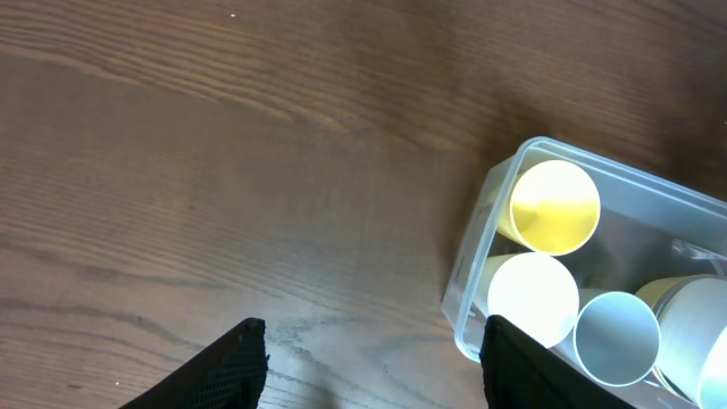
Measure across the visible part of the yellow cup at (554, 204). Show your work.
Actual size ≈ 7.6 cm
Edge pixels: (536, 250), (572, 164)
Size in pixels = sqrt((572 - 536)^2 + (250 - 164)^2) = 93 px
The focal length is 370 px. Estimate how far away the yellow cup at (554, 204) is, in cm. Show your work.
Depth = focal length * actual size / size in pixels = 370 * 7.6 / 93 = 30.2 cm
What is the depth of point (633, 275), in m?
0.389
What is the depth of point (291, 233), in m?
0.379
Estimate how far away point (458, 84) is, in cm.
39.2
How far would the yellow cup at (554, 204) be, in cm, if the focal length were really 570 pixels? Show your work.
Depth = focal length * actual size / size in pixels = 570 * 7.6 / 93 = 46.6 cm
